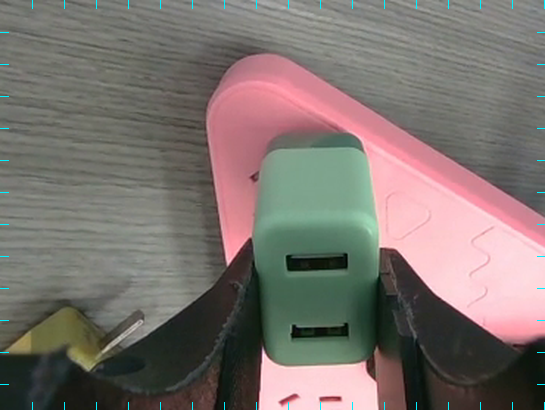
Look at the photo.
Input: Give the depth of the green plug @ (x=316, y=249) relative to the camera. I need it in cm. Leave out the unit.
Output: 11.6
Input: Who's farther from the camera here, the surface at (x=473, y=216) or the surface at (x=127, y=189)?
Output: surface at (x=127, y=189)
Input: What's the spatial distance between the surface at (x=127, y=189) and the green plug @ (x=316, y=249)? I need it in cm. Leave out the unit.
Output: 9.0
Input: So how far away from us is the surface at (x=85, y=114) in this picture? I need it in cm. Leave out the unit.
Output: 17.4
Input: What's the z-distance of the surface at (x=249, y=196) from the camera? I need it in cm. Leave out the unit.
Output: 16.3
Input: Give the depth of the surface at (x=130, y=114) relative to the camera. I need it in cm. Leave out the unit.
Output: 17.8
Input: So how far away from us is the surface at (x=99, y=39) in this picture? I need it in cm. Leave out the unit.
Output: 16.7
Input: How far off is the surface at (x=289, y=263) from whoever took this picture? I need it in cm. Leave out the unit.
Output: 12.1
